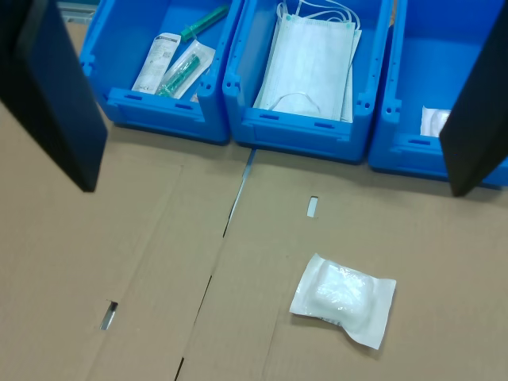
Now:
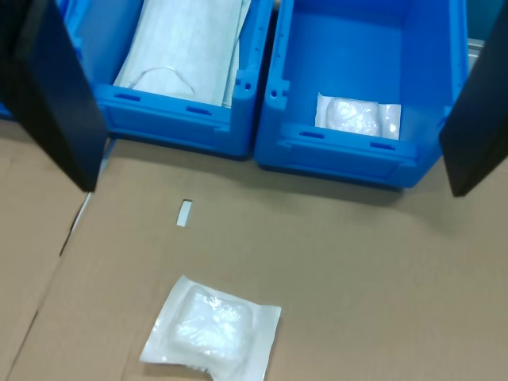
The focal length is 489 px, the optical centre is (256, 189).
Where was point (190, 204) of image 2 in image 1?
[316, 200]
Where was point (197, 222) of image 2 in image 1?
[323, 214]
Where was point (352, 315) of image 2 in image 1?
[456, 289]
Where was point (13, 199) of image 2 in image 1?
[186, 196]
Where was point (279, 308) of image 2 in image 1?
[394, 281]
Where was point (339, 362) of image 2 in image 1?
[445, 325]
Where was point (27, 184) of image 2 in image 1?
[194, 184]
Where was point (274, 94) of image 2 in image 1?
[389, 110]
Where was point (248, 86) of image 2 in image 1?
[367, 105]
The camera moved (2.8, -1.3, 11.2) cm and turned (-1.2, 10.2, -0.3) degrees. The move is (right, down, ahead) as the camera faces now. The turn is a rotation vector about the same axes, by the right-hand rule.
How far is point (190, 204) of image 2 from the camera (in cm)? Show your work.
In image 1: (316, 200)
Lens distortion: small
Corrected for the turn = (316, 200) rotated by (1.2, -10.2, 0.3) degrees = (229, 190)
Shift in x = 229 - 190 = 39 px
Pixels from centre = 229 - 256 = -27 px
Depth = (focal length * move right - pixels from centre * move ahead) / shift = (489 * 2.8 - (-27) * 11.2) / 39 = (1369.2 - (-302.4)) / 39 = 1671.6 / 39 = 42.9 cm
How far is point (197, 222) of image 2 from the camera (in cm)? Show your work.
In image 1: (323, 214)
Lens distortion: small
Corrected for the turn = (323, 214) rotated by (1.2, -10.2, 0.3) degrees = (235, 204)
Shift in x = 235 - 197 = 38 px
Pixels from centre = 235 - 256 = -21 px
Depth = (focal length * move right - pixels from centre * move ahead) / shift = (489 * 2.8 - (-21) * 11.2) / 38 = (1369.2 - (-235.2)) / 38 = 1604.4 / 38 = 42.2 cm
